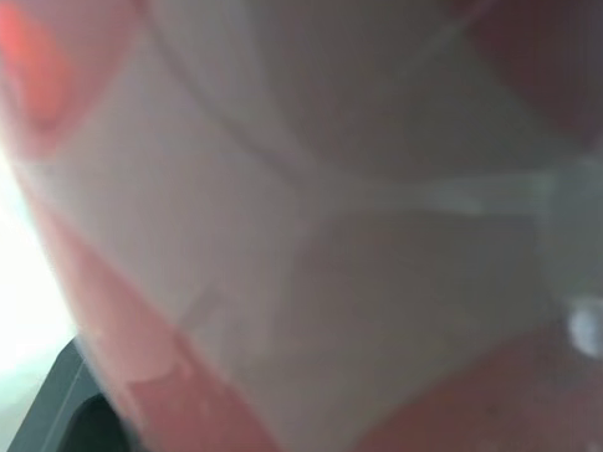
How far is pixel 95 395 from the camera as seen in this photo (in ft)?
0.232

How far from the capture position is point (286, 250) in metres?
0.097

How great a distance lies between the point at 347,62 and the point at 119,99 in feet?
0.122

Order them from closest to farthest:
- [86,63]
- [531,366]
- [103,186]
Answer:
[531,366]
[86,63]
[103,186]

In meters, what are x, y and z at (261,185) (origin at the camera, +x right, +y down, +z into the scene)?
(-0.010, -0.010, 0.119)

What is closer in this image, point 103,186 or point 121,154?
point 121,154

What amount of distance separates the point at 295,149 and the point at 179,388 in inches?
1.84

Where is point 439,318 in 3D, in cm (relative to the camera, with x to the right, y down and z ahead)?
(2.0, 1.3, 7.1)

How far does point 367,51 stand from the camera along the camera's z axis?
0.281 feet

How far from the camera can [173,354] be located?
7.3 centimetres

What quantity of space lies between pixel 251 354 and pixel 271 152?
1.72 inches

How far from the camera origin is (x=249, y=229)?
4.51 inches

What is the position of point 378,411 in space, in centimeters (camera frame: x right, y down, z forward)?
(1.0, 2.3, 6.1)

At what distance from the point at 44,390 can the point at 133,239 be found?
2.7cm

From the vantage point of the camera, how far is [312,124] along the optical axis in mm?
79

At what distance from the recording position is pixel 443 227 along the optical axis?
0.078 metres

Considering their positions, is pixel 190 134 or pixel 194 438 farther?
pixel 190 134

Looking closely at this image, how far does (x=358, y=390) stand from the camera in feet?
0.210

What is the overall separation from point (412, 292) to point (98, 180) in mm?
77

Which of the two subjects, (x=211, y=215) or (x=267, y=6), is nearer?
(x=267, y=6)

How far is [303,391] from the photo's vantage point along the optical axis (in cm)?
6.2

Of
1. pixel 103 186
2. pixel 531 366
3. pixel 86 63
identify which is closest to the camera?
pixel 531 366

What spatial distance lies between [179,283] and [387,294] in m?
0.033
